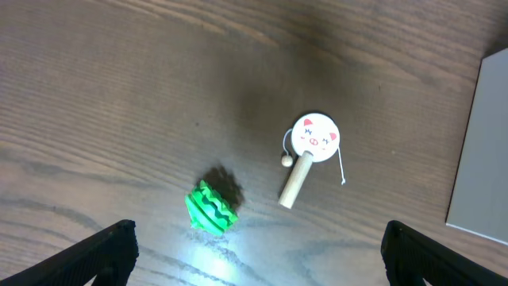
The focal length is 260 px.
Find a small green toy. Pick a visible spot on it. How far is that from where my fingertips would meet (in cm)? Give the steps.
Where the fingertips would meet: at (253, 234), depth: about 9.5 cm
Small green toy: at (214, 218), depth: about 22.6 cm
Ahead = object depth - fingertip depth = 22.6 - 9.5 = 13.1 cm
Right of the fingertips: about -3.5 cm
Down from the fingertips: about 3.2 cm
Total distance = sqrt(ahead^2 + right^2 + down^2) = sqrt(13.1^2 + (-3.5)^2 + 3.2^2) = 13.9 cm
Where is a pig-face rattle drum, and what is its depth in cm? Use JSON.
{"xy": [314, 130], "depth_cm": 26.9}
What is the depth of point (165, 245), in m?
0.270
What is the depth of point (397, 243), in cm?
9.1
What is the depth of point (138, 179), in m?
0.276
